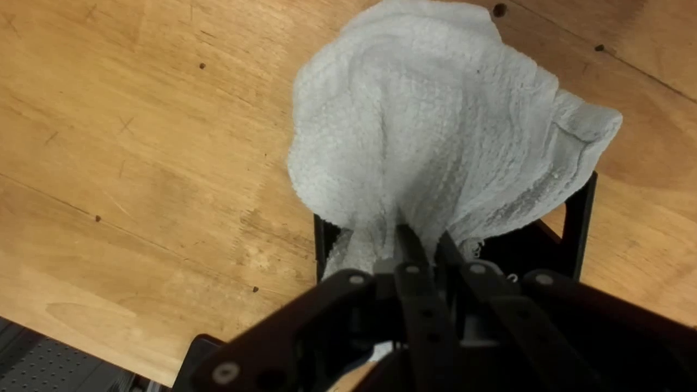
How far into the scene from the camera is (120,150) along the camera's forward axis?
33.5 cm

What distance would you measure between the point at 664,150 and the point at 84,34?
1.491 ft

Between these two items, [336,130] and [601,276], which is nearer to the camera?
[336,130]

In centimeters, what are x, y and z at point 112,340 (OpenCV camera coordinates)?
(-23.5, 14.1, 39.6)

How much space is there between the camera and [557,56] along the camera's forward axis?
0.957ft

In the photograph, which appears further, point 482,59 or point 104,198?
point 104,198

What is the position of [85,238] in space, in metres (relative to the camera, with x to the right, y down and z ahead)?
(-0.240, 0.036, 0.362)

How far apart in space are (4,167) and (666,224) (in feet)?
1.828

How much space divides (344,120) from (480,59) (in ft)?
0.193

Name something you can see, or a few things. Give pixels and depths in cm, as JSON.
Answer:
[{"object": "cloth", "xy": [414, 109], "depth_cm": 15.6}]

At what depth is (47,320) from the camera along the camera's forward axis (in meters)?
0.392

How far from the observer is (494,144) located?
15.8 centimetres

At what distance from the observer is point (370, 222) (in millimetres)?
169

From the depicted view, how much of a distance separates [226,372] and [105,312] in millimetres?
375

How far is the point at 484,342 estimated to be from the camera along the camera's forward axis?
102 mm

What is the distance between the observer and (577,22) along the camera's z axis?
0.284 m

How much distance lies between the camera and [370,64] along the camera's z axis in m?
0.161

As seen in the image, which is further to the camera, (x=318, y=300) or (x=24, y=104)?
(x=24, y=104)
